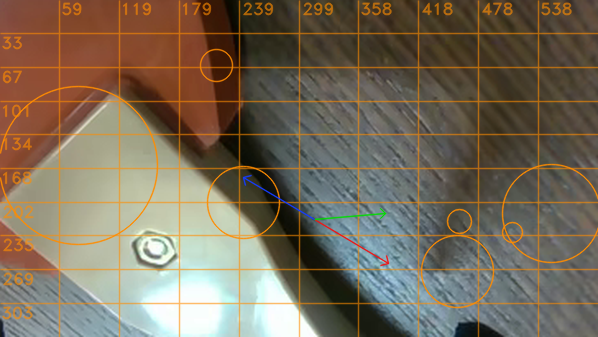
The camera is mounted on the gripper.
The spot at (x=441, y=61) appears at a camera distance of 93 mm.
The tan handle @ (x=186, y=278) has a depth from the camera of 92 mm.
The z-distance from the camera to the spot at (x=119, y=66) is 76 mm.
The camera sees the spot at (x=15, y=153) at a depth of 83 mm.
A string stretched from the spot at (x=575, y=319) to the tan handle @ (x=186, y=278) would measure 84 mm.
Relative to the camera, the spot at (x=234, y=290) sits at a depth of 93 mm.
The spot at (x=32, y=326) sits 123 mm from the camera.
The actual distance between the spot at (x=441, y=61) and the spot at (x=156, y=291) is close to 63 mm.
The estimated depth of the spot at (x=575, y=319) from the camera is 122 mm.
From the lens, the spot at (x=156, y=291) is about 93 mm away.
